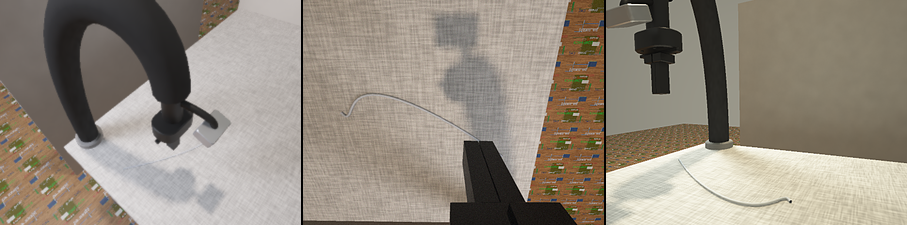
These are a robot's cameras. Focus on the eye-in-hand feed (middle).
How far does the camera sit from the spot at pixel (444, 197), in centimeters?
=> 35.3cm
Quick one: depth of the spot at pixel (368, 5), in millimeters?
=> 231mm
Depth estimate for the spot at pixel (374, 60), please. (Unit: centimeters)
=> 25.7cm
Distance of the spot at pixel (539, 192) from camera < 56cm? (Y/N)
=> N
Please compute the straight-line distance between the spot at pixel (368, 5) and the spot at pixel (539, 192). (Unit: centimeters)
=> 147.1cm
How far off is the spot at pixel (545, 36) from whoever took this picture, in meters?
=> 0.241m
